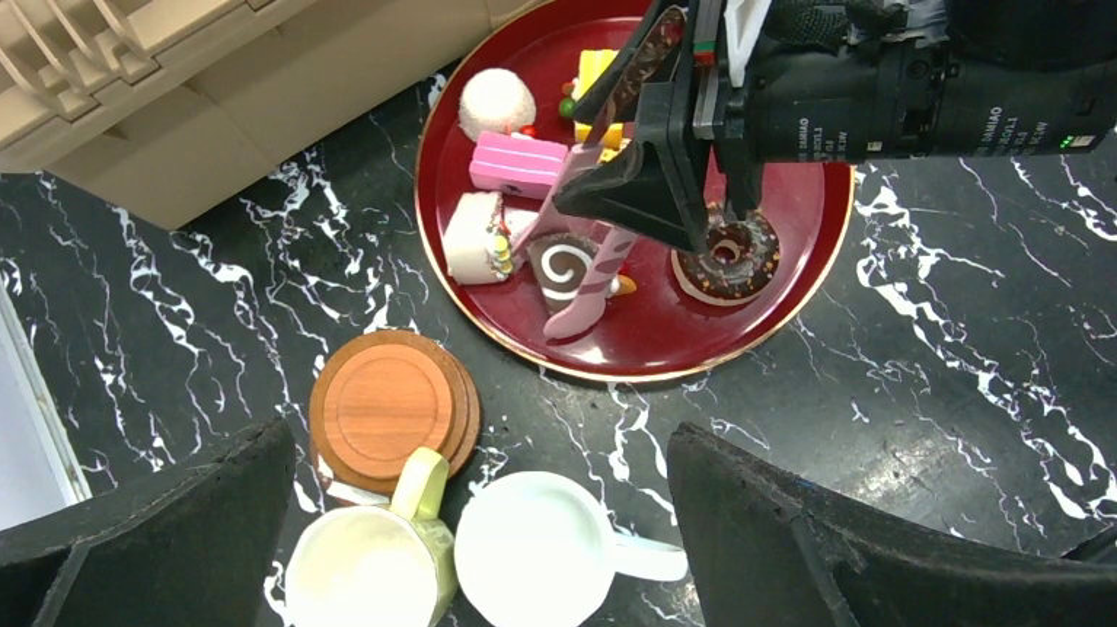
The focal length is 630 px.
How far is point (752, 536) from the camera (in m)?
0.101
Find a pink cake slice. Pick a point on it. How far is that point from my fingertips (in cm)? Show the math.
Where the fingertips would meet: pixel (477, 430), depth ≈ 14.9 cm
Pink cake slice: pixel (514, 166), depth ≈ 44.5 cm
Ahead = object depth − fingertip depth = 44.5 − 14.9 = 29.6 cm
Right of the fingertips ≈ 2.1 cm
Down from the fingertips ≈ -15.1 cm
Total distance = √(ahead² + right² + down²) = √(29.6² + 2.1² + (-15.1)²) = 33.3 cm
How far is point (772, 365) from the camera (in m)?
0.426
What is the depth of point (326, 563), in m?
0.336
